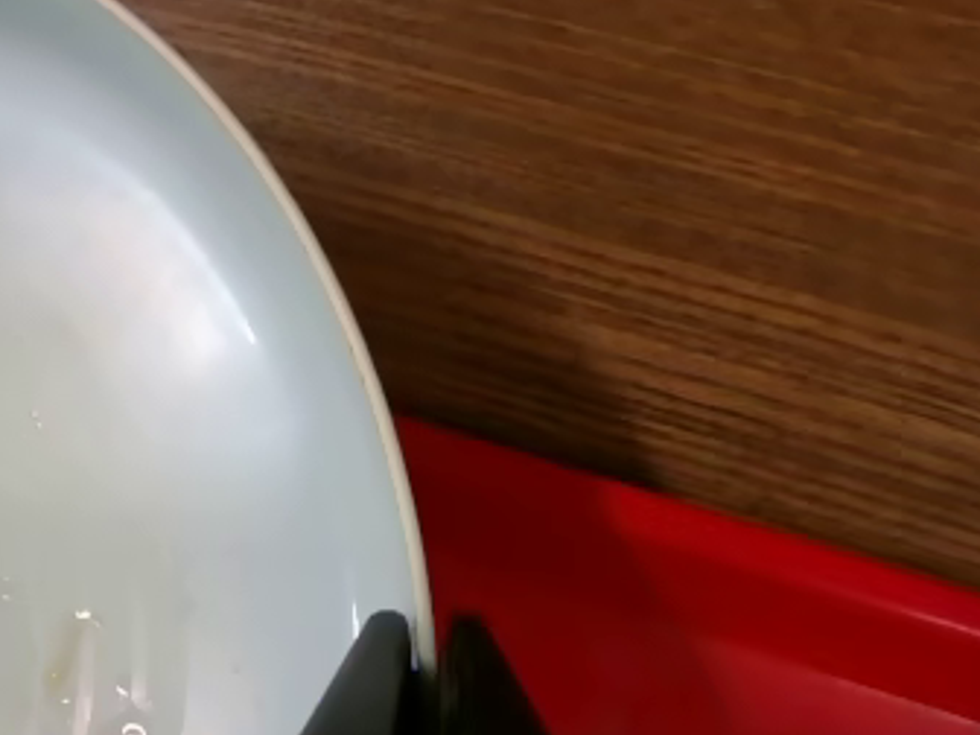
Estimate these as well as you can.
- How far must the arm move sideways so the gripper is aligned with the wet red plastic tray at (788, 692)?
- right 1.8 in
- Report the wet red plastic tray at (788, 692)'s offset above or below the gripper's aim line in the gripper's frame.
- down 0.9 in
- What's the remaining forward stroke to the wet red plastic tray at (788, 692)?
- 0.7 in
